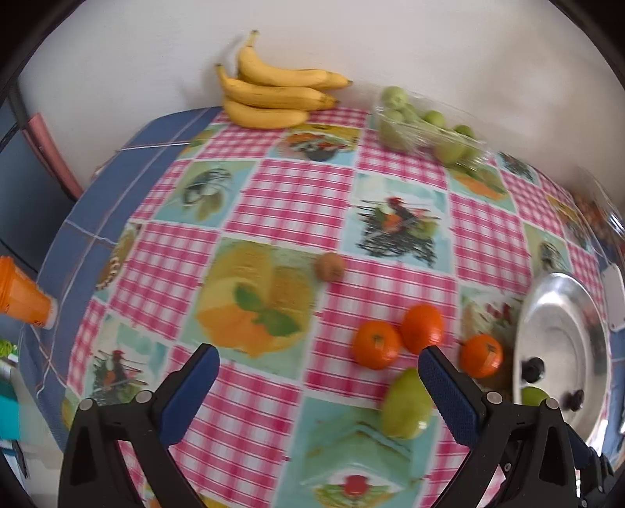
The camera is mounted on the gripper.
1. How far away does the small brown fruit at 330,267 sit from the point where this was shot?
19.3 cm.
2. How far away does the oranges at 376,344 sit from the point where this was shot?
Roughly 15.8 cm from the viewpoint.
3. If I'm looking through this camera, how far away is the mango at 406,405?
That's 13.3 cm.
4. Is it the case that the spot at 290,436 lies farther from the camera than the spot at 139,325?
no
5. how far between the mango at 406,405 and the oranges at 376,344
Looks like 4.8 cm.
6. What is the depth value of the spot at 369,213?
Close to 24.4 cm.
